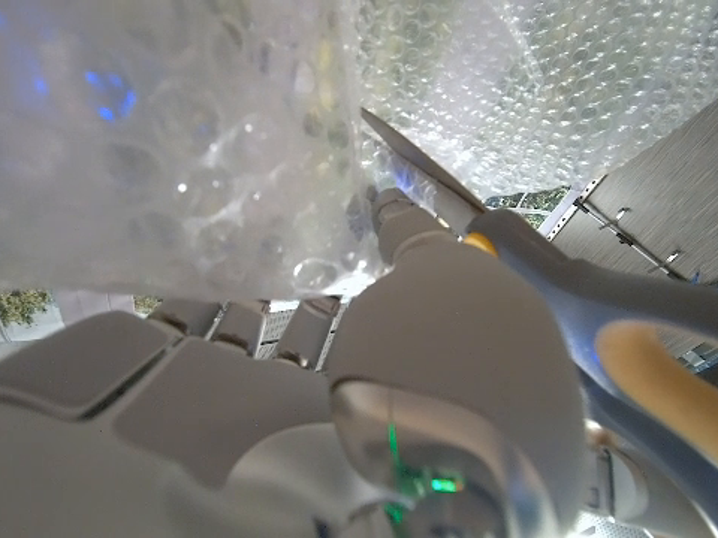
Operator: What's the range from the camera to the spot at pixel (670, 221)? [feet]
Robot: Roughly 5.3 ft from the viewpoint.
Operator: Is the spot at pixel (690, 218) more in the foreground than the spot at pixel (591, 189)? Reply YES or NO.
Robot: YES
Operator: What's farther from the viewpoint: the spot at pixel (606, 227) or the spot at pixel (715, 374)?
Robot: That would be the spot at pixel (606, 227).
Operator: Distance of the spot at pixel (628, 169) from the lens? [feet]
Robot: 5.7 ft, roughly.
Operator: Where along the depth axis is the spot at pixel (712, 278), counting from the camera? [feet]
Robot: Approximately 5.0 ft.
